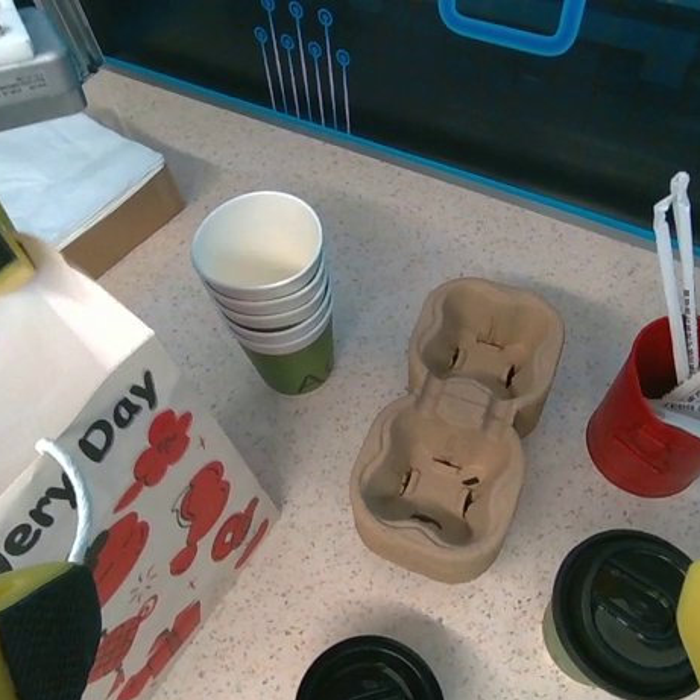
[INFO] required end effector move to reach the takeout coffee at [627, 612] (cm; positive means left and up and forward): -13, -18, 16
